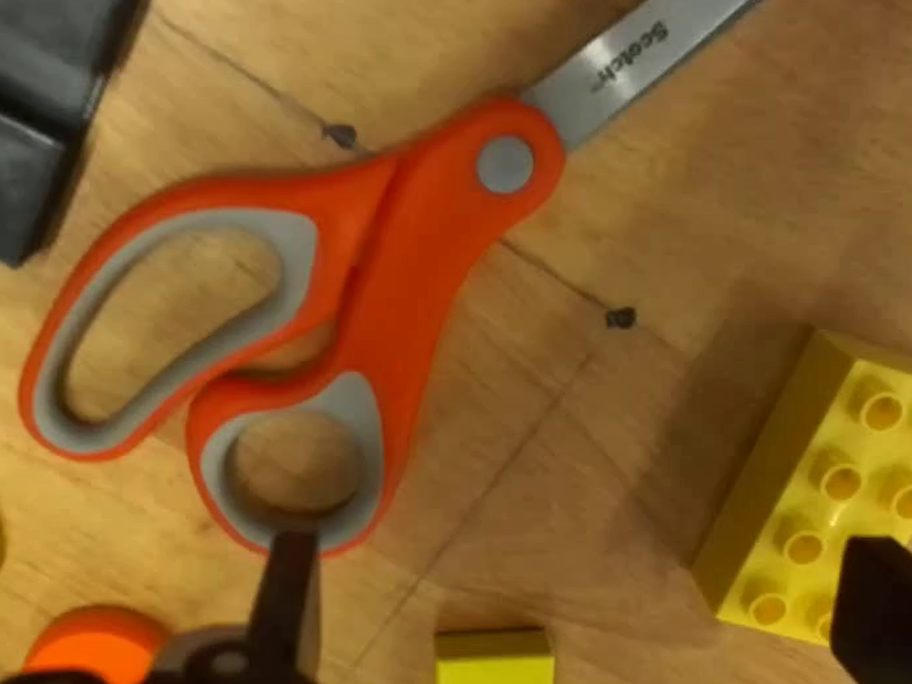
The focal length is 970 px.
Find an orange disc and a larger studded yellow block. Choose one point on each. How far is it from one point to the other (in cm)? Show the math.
Orange disc: at (100, 641), depth ≈ 22.0 cm
Larger studded yellow block: at (874, 423), depth ≈ 19.2 cm
Gap in the image plane ≈ 16.9 cm
Depth gap = 22.0 - 19.2 = 2.8 cm
Straight-line distance = sqrt(gap in the image plane^2 + depth gap^2) = sqrt(16.9^2 + 2.8^2) = 17.1 cm
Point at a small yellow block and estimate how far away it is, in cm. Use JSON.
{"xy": [493, 663], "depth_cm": 22.7}
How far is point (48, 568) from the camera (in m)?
0.223
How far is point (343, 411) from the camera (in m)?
0.197
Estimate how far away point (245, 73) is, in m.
0.181
